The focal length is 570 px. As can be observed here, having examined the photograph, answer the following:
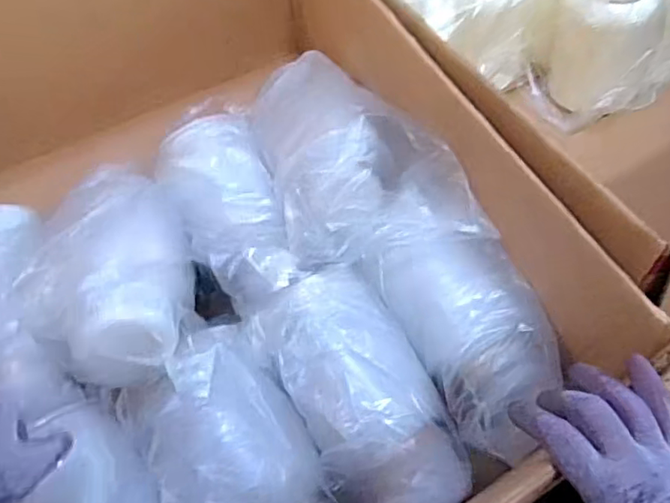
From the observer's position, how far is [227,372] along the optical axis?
541 millimetres

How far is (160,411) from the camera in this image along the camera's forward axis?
525 millimetres

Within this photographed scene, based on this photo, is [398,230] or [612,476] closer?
[612,476]

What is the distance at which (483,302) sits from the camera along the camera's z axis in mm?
524

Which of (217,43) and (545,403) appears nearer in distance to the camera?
(545,403)

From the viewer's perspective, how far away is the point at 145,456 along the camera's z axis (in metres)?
0.519

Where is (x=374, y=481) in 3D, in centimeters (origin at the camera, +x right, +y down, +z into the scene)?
(3.8, 19.6, 50.9)

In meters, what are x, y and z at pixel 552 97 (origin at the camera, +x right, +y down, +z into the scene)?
(0.332, -0.234, 0.818)

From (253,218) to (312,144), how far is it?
0.105 m

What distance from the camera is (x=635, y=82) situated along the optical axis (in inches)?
29.94

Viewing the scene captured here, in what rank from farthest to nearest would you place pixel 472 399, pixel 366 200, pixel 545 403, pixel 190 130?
pixel 190 130 → pixel 366 200 → pixel 472 399 → pixel 545 403

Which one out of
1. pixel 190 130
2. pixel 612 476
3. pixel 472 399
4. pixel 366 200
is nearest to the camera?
pixel 612 476

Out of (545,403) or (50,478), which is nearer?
(545,403)

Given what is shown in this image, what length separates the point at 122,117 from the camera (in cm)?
77.3

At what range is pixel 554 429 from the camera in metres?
0.352

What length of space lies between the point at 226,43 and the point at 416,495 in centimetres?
59.0

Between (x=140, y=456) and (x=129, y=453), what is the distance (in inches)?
0.47

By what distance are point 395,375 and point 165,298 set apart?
0.212 m

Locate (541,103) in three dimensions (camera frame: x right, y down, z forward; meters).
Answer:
(0.317, -0.227, 0.825)

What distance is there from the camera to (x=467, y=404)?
0.508 m

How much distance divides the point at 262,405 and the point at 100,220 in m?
0.225

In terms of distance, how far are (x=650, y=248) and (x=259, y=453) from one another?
361 mm

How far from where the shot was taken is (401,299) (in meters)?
0.564
